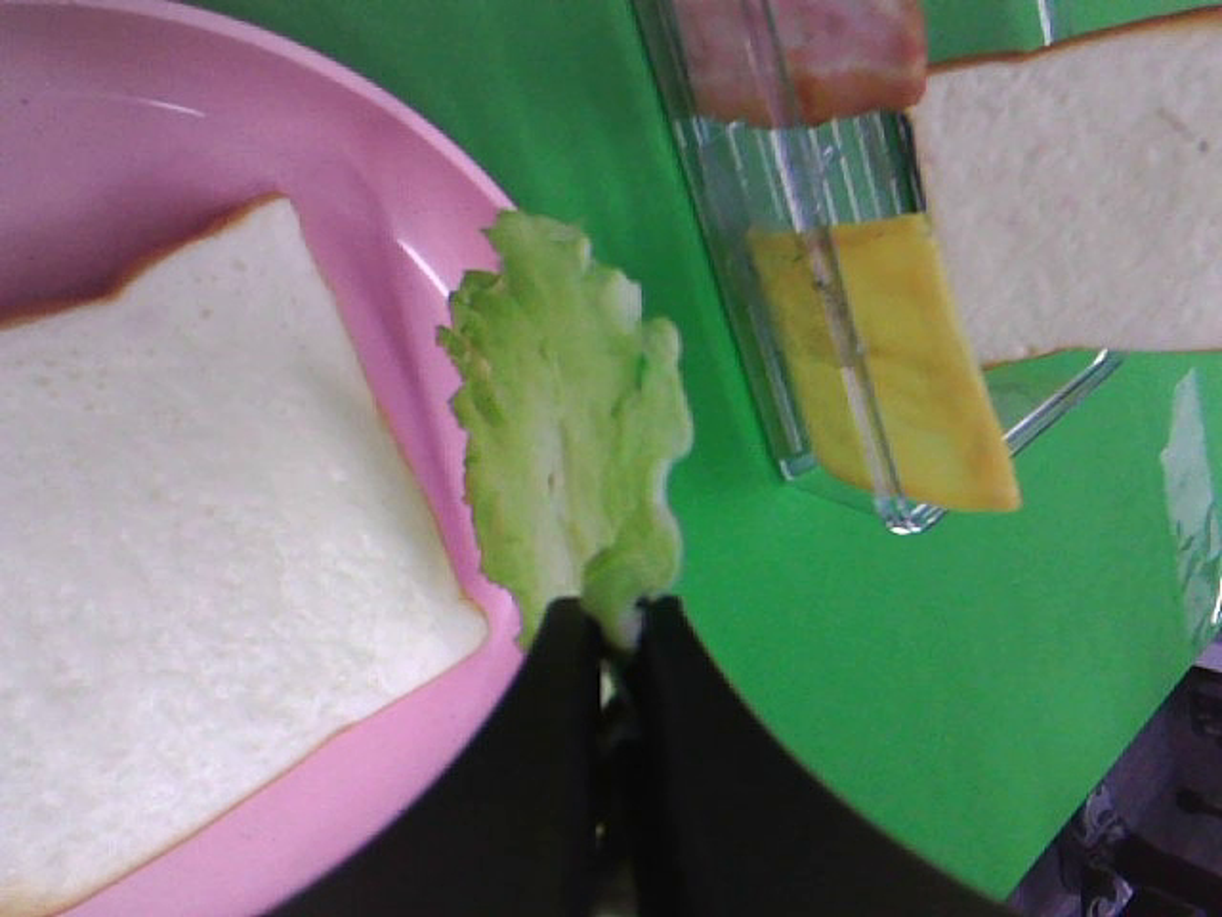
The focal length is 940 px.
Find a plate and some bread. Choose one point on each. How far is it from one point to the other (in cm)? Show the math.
Plate: at (149, 115), depth ≈ 18.4 cm
Bread: at (226, 577), depth ≈ 17.8 cm
Difference across the image ≈ 9.0 cm
Depth difference = 18.4 − 17.8 = 0.6 cm
Distance = √(difference across the image² + depth difference²) = √(9.0² + 0.6²) = 9.0 cm
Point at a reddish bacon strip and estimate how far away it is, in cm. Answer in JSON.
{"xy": [854, 52], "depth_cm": 20.9}
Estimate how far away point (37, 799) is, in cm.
16.3
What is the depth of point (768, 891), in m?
0.061
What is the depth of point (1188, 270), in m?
0.291
